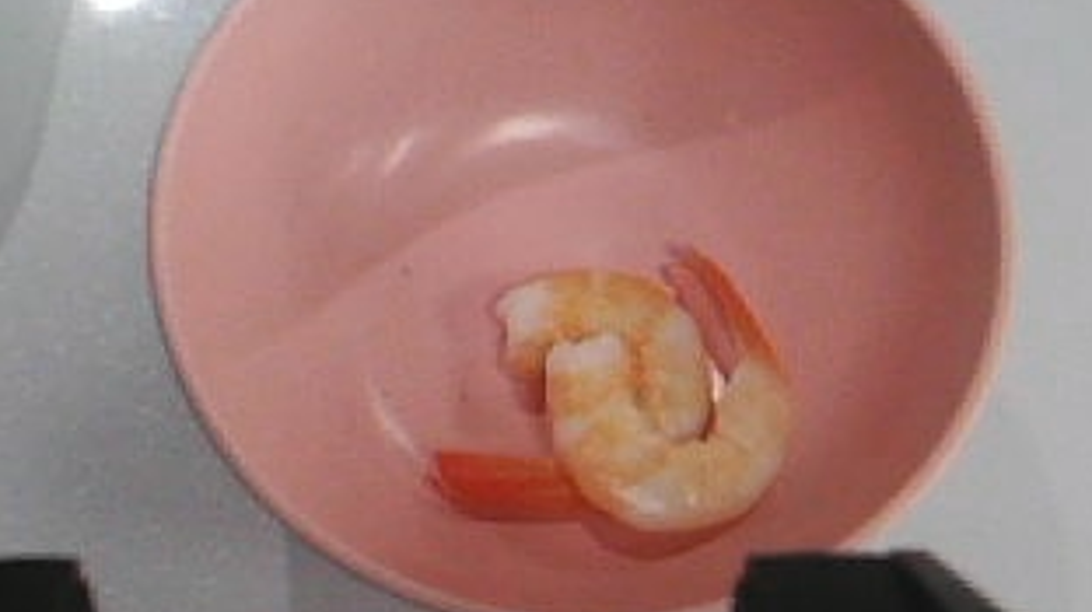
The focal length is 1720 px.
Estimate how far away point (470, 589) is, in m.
0.254
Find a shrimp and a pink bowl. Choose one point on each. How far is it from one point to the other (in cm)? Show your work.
Shrimp: at (659, 470), depth ≈ 29.1 cm
Pink bowl: at (537, 61), depth ≈ 32.0 cm
Difference across the image ≈ 7.4 cm
Depth difference = 32.0 - 29.1 = 2.9 cm
Straight-line distance = √(difference across the image² + depth difference²) = √(7.4² + 2.9²) = 7.9 cm
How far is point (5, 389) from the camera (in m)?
0.327
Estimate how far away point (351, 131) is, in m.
0.314
